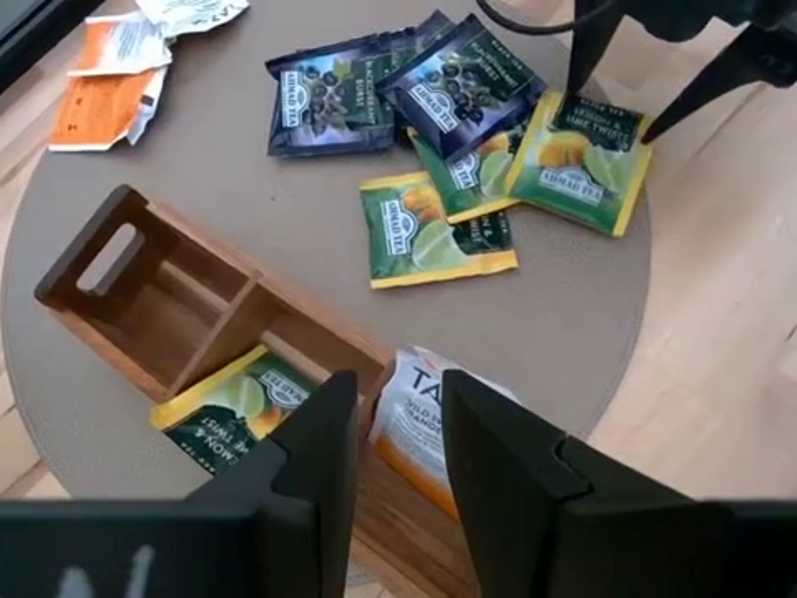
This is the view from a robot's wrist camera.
<question>If air were blown at the wooden tray at column 185, row 304 from the outside inward toward the photo's middle, which way would the wooden tray at column 185, row 304 be pushed, right or left?</question>
<answer>right</answer>
<question>After a pan to centre the wooden tray at column 185, row 304 that stops halfway, on which side of centre does the wooden tray at column 185, row 304 remain, right or left?</question>
<answer>left</answer>
<question>If a tag for the gripper must sit beside it facing away from the yellow-green tea sachet at column 583, row 158, should it go on the gripper's right or left side?</question>
<answer>left</answer>
<question>After a top-bottom mirror of this image, would the yellow-green tea sachet at column 583, row 158 sit in the left or right half?</question>
<answer>right</answer>
